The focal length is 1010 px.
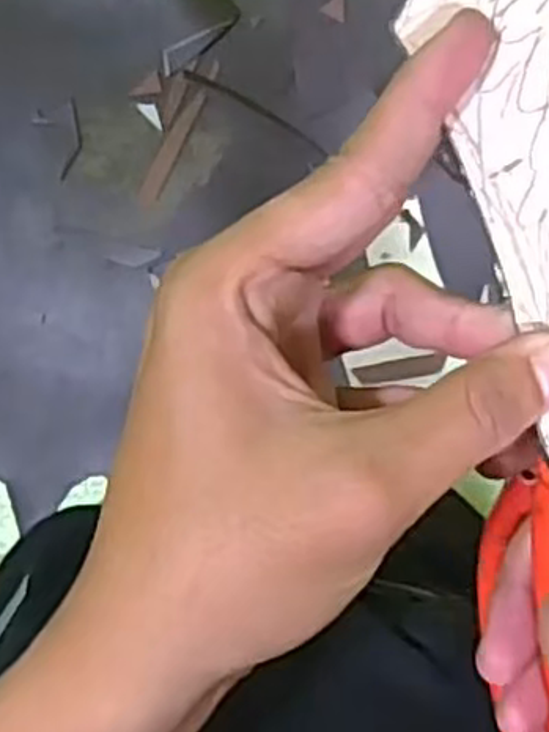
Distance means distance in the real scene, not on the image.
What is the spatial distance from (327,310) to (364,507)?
0.237ft

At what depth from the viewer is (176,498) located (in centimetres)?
21.6

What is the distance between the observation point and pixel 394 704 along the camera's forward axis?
0.345 meters

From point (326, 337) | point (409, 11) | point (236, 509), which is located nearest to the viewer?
point (236, 509)

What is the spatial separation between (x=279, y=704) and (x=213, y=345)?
15.9 centimetres

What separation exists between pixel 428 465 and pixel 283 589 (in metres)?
0.039

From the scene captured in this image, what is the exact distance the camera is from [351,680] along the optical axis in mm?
349

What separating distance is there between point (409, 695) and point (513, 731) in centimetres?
6.4

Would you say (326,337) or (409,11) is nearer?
(409,11)

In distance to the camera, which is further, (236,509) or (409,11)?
(409,11)

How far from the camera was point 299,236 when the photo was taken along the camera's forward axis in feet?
0.732

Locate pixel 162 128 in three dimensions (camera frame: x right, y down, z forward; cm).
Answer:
(-6.9, -14.7, 61.4)

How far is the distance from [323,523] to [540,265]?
80 millimetres

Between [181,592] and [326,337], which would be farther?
[326,337]

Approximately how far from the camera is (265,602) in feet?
0.696

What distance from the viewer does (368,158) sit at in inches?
8.68

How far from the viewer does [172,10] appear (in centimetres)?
60.9

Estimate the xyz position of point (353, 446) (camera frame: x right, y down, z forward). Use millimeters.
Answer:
(16, 16, 214)

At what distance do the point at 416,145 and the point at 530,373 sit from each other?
0.185 ft

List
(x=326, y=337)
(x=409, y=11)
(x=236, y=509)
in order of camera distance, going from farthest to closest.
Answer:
(x=326, y=337)
(x=409, y=11)
(x=236, y=509)

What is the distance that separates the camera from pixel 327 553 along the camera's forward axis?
211 millimetres

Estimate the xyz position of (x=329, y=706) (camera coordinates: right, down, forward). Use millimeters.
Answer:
(17, 108, 339)

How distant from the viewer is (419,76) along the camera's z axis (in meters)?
0.223
